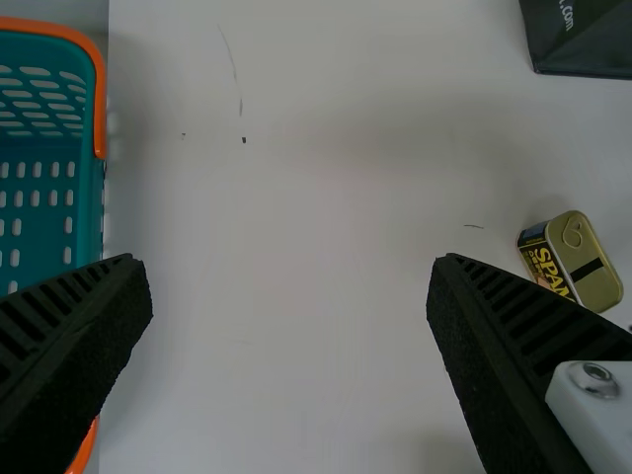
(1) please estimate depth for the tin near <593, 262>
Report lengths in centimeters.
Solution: It's roughly 36.8 cm from the lens.
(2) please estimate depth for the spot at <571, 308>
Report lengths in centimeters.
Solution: It's roughly 8.3 cm from the lens.
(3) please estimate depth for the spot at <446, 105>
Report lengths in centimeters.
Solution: It's roughly 43.4 cm from the lens.
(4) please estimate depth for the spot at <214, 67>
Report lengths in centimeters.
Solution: It's roughly 39.4 cm from the lens.
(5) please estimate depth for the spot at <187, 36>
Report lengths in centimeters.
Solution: It's roughly 39.6 cm from the lens.
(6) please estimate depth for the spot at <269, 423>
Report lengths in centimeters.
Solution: It's roughly 33.6 cm from the lens.
